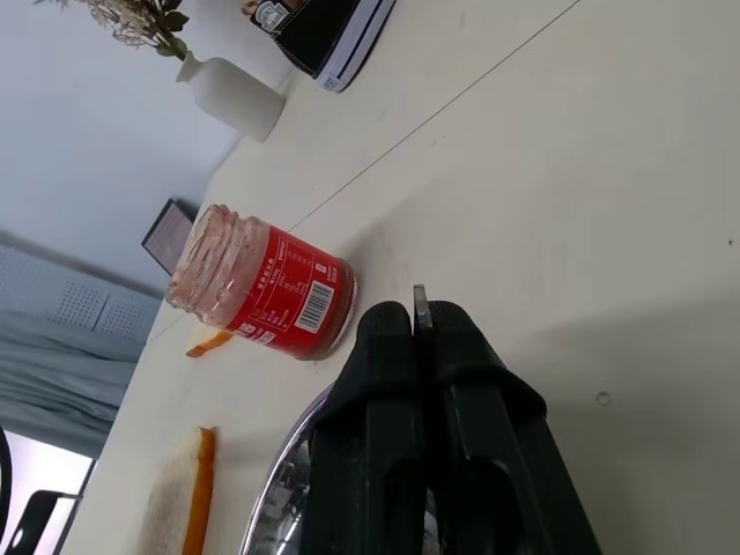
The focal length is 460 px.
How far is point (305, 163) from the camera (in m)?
0.42
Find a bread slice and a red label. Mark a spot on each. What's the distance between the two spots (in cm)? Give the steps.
Bread slice: pixel (176, 519), depth ≈ 29.5 cm
Red label: pixel (289, 306), depth ≈ 21.4 cm
Offset across the image ≈ 16.8 cm
Depth offset = 29.5 − 21.4 = 8.1 cm
Distance = √(offset across the image² + depth offset²) = √(16.8² + 8.1²) = 18.7 cm
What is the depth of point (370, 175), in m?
0.29
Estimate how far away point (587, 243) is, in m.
0.13
